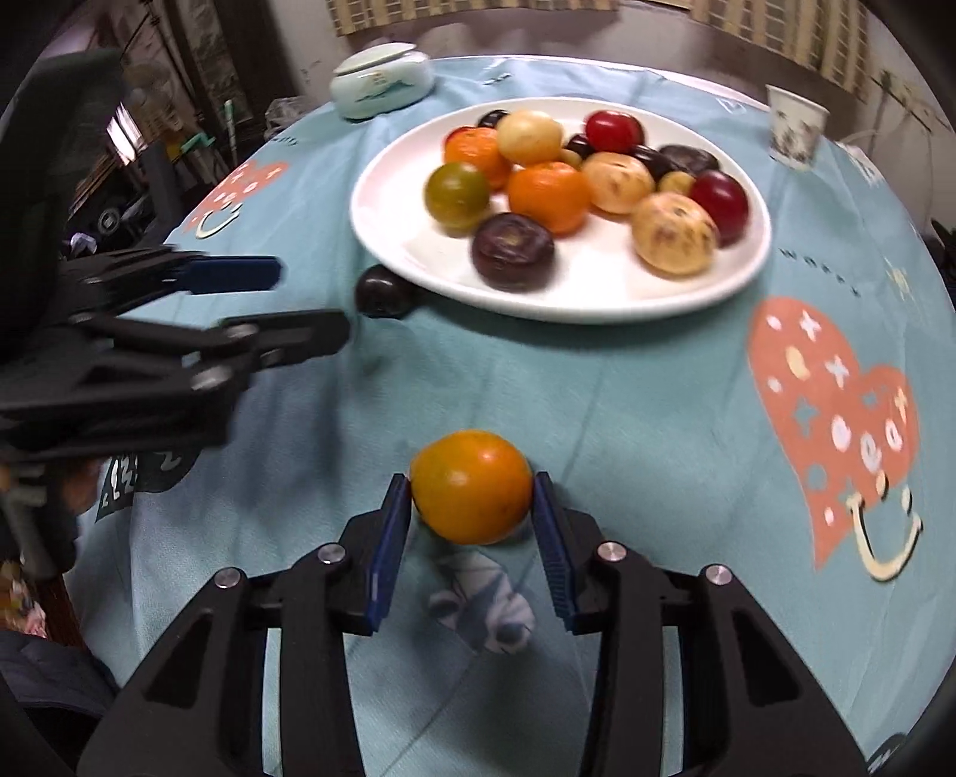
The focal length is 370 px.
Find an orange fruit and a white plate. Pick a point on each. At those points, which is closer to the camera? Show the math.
Orange fruit: pixel (469, 479), depth ≈ 10.5 cm
White plate: pixel (598, 284), depth ≈ 16.5 cm
Compare the depths: 10.5 < 16.5
Closer to the camera: orange fruit
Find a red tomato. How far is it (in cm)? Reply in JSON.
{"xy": [609, 130], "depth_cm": 16.8}
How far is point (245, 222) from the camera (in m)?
0.273
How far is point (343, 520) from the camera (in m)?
0.139
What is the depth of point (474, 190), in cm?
17.1
